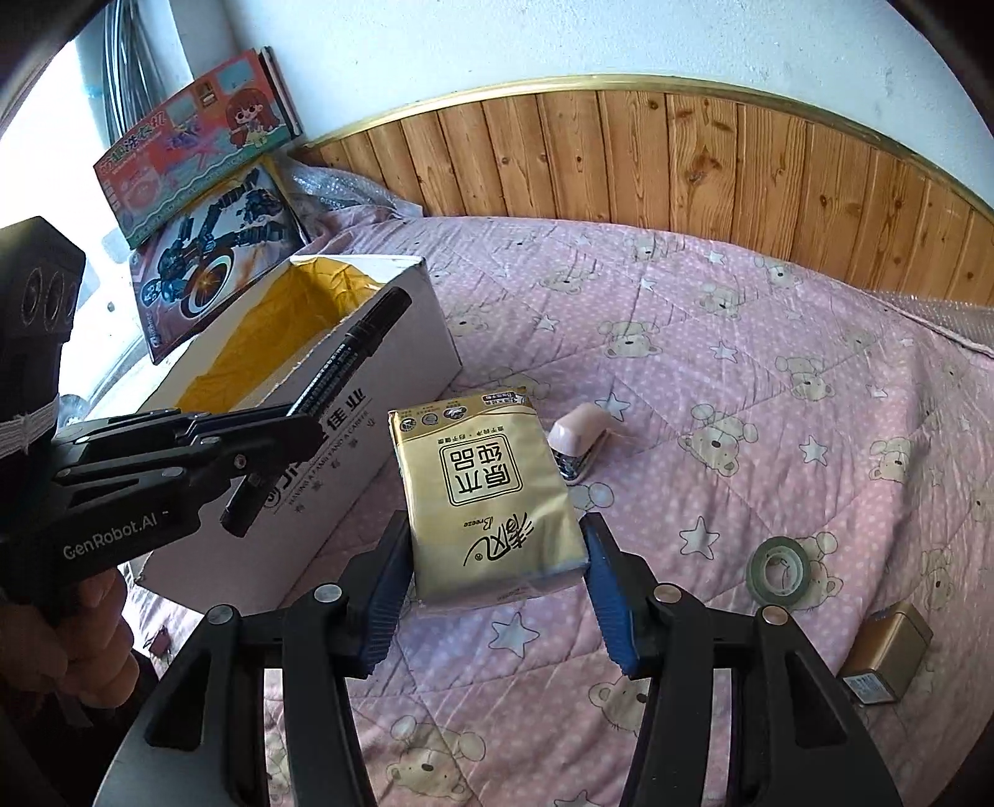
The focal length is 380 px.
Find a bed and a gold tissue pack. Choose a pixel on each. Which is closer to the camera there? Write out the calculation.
Bed: pixel (778, 398), depth ≈ 26.3 cm
Gold tissue pack: pixel (488, 490), depth ≈ 11.6 cm
Compare the depths: 11.6 < 26.3
Answer: gold tissue pack
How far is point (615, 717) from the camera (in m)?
0.160
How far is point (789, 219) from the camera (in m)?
0.334
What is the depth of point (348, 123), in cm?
55.9
